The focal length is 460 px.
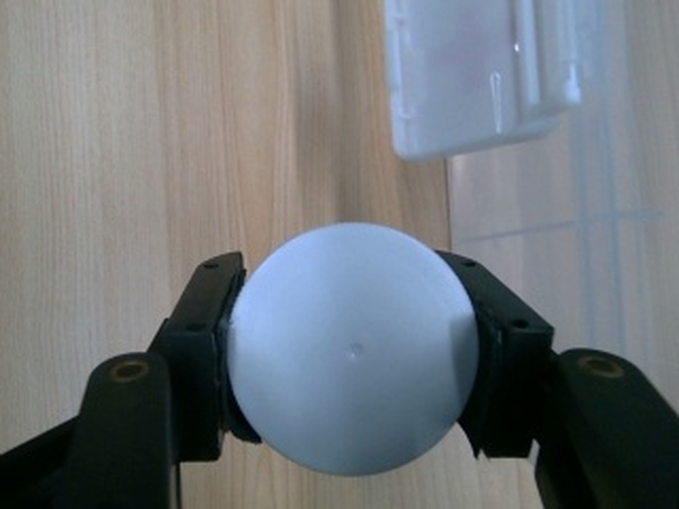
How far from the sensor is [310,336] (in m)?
0.077

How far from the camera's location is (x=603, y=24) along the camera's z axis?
9.31 inches

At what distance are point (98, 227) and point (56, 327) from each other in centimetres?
4.6

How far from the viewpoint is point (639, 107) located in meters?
0.239

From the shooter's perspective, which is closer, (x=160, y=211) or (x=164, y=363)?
(x=164, y=363)

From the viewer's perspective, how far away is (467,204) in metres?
0.220

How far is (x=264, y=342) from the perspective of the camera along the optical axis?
0.252 ft

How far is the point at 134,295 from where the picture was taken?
189 millimetres

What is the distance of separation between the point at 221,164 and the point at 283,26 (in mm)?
69

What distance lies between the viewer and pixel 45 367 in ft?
0.595

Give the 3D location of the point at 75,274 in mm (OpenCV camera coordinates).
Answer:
(-112, 9, 185)

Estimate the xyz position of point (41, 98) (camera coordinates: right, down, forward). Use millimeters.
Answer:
(-128, -67, 185)

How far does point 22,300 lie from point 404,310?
0.579ft

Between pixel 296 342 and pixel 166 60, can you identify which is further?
pixel 166 60

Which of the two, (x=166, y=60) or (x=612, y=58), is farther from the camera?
(x=612, y=58)

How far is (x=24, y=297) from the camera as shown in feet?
0.593

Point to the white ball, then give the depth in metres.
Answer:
(351, 350), 0.077 metres
